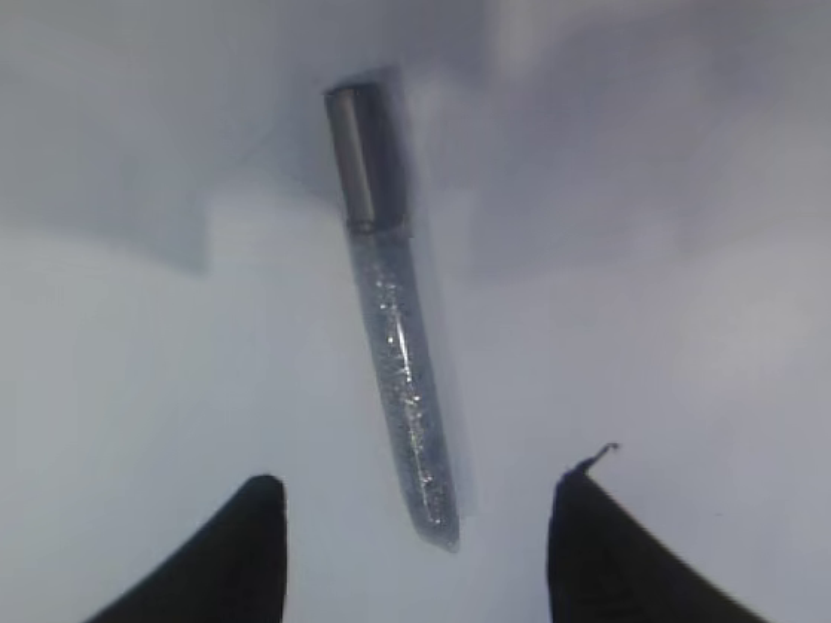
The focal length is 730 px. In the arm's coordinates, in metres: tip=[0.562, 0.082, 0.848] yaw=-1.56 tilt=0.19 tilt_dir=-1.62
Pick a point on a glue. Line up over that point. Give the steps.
Glue: at (397, 372)
Spot straight below the gripper: (360, 343)
Gap right in the picture ≈ 0.009 m
Gap up in the picture ≈ -0.004 m
Picture right, in the arm's axes = (cos(yaw), sin(yaw)) = (cos(-1.56), sin(-1.56)) = (0.011, -1.000)
Picture up, in the arm's axes = (-sin(yaw), cos(yaw)) = (1.000, 0.011)
Move = gap right * picture right + gap up * picture up = 0.009 * (0.011, -1.000) + (-0.004) * (1.000, 0.011) = (-0.004, -0.009) m
New position = tip + move = (0.562, 0.082) + (-0.004, -0.009) = (0.558, 0.073) m
Length of the move = sqrt((-0.004)^2 + (-0.009)^2) = 0.010 m
Lined up before moving (within 0.02 m)? 0.010 < 0.02, so yes
